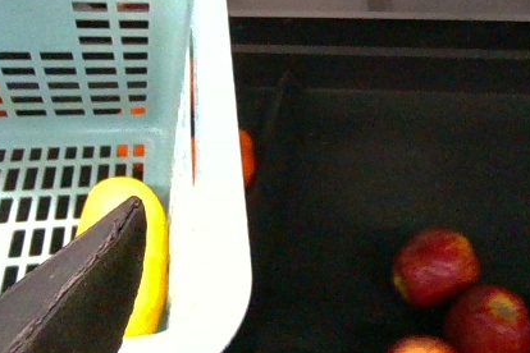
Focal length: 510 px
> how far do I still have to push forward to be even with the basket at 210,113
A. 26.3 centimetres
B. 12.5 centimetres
B
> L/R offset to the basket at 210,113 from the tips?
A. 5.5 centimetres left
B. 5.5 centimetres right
A
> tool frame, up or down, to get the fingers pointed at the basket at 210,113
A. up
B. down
B
